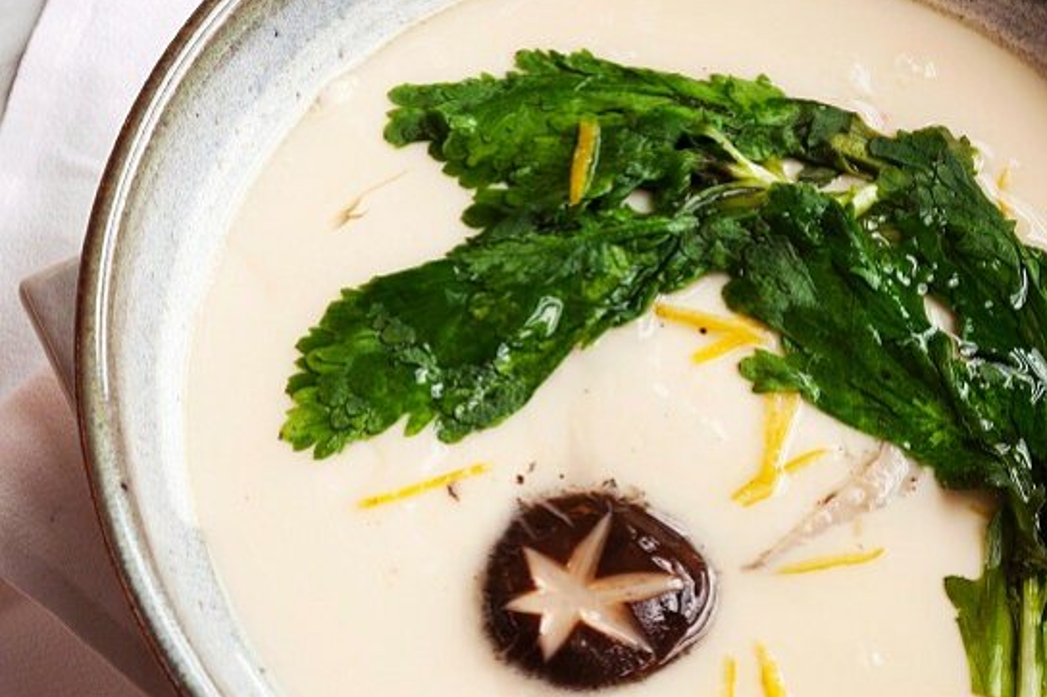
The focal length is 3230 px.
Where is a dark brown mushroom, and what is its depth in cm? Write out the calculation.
Pixel: (595, 592)
Endpoints: (484, 592), (715, 592)
Size in the image = 715 - 484 = 231 px
Physical size: about 3.8 cm
Distance = focal length * physical size / size in the image = 3230 * 3.8 / 231 = 53.1 cm
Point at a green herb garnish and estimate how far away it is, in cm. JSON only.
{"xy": [797, 280], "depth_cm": 56.1}
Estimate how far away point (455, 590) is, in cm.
54.2
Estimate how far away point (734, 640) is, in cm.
53.7
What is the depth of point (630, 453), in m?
0.552
